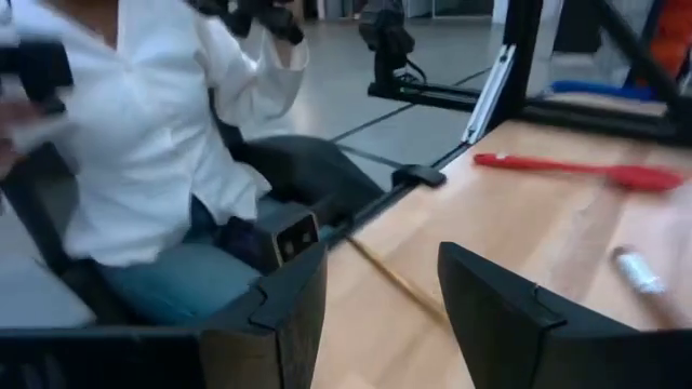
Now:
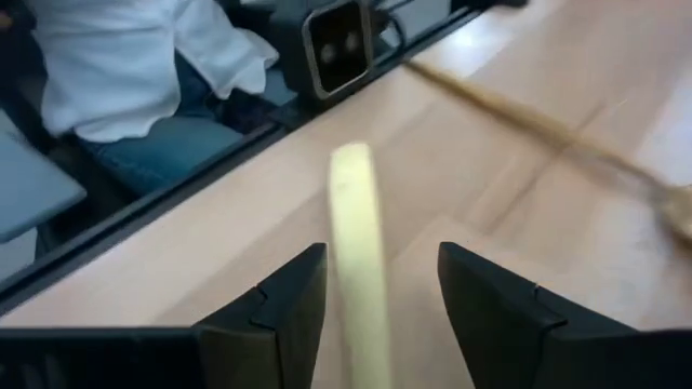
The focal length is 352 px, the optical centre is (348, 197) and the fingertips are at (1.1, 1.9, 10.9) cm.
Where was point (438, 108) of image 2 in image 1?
[367, 280]
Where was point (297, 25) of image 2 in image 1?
[269, 236]
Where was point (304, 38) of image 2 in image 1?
[274, 244]
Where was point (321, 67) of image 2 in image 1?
[284, 256]
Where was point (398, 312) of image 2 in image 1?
out of view
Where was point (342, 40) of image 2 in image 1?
[300, 238]
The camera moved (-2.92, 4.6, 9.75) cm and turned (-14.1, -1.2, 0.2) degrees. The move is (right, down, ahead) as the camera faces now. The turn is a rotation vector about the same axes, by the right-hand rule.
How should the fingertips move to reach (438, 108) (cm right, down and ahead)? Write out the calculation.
Same point in image 1: (367, 280)
Lens distortion: small
With the camera's turn undone = (367, 280) rotated by (14.1, 1.2, -0.2) degrees = (374, 192)
Parallax in y = 192 - 108 = 84 px
Pixels from centre = 192 - 197 = -5 px
Depth = (focal length * move down - pixels from centre * move ahead) / parallax = (352 * 4.6 - (-5) * 9.75) / 84 = (1619.2 - (-48.75)) / 84 = 1667.95 / 84 = 19.9 cm
Right of the camera = (x - centre x) * depth / focal length = (438 - 348) * 19.9 / 352 = 5.1 cm
Down from the camera = (y - centre y) * depth / focal length = (108 - 197) * 19.9 / 352 = -5.0 cm
Offset = (right, down, depth) - fingertips = (5.1, -5.0, 19.9) - (1.1, 1.9, 10.9) = (4.0, -6.9, 9.0) cm
Would closing now pinch that exact spot? no
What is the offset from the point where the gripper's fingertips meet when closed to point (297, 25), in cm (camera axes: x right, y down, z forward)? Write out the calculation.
Same point in image 1: (269, 236)
Lens distortion: small
With the camera's turn undone = (269, 236) rotated by (14.1, 1.2, -0.2) degrees = (276, 149)
Parallax in y = 149 - 25 = 124 px
Pixels from centre = 149 - 197 = -48 px
Depth = (focal length * move down - pixels from centre * move ahead) / parallax = (352 * 4.6 - (-48) * 9.75) / 124 = (1619.2 - (-468)) / 124 = 2087.2 / 124 = 16.8 cm
Right of the camera = (x - centre x) * depth / focal length = (297 - 348) * 16.8 / 352 = -2.4 cm
Down from the camera = (y - centre y) * depth / focal length = (25 - 197) * 16.8 / 352 = -8.2 cm
Offset = (right, down, depth) - fingertips = (-2.4, -8.2, 16.8) - (1.1, 1.9, 10.9) = (-3.5, -10.1, 5.9) cm
Would closing now pinch that exact spot? no
